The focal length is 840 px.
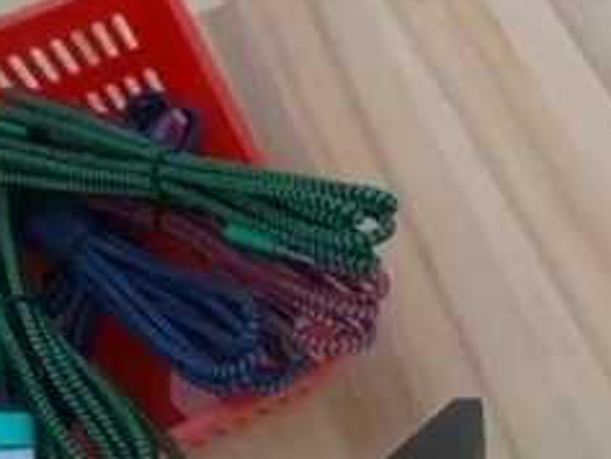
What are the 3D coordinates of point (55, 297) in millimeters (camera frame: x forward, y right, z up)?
(267, -71, -21)

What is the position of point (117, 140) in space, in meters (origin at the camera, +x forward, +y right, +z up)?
(0.255, -0.050, 0.024)

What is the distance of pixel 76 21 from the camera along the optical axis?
0.987 feet

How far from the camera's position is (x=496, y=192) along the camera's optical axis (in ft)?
0.994

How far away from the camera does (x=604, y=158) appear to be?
11.85 inches

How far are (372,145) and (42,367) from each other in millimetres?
142

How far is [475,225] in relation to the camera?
29.9cm

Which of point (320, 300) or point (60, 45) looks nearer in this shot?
point (320, 300)

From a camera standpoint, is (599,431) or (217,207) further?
(599,431)

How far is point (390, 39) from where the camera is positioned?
33.9 cm

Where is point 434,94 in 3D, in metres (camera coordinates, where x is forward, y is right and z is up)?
(0.325, 0.051, 0.052)

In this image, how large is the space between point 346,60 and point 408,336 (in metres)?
0.117

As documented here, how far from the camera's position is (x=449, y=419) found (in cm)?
9.1

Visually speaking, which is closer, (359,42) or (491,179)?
(491,179)

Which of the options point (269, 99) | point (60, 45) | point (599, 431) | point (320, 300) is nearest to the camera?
point (320, 300)

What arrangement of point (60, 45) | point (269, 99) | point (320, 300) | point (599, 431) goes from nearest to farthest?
point (320, 300) → point (599, 431) → point (60, 45) → point (269, 99)

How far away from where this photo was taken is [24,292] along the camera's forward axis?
0.252m

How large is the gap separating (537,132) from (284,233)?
0.143 m

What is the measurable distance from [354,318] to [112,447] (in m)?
0.068

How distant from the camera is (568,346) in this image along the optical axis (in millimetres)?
274

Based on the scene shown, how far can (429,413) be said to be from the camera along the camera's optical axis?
274mm

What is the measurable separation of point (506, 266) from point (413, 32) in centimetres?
10.7

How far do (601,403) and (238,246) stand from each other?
13.3 cm
